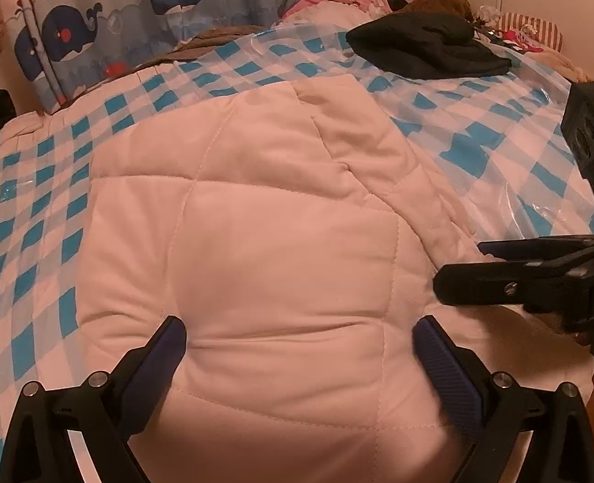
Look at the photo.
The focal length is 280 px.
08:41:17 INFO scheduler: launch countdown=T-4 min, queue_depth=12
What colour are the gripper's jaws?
Mostly black

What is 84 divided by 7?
12

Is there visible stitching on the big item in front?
Yes, it has stitched seams

How far is it from pixel x=408, y=12 over to pixel x=142, y=105 (centimetres)?
I get 74.2 cm.

Could you work out the distance between pixel x=116, y=121 and pixel x=502, y=110 (centimetres)?
It comes to 81.7 cm.

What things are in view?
Quilted pale item, checked cover, whale-print fabric, dark cloth, gripper

need distance pixel x=91, y=76 to the black garment at x=428, y=49
Use centimetres.
The distance is about 109.3 cm.

So how far away from us is the black garment at x=428, y=49 in this picture (centimetres)?
The camera is 49.0 cm from the black garment at x=428, y=49.

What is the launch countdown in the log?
The launch countdown is T-4 min.

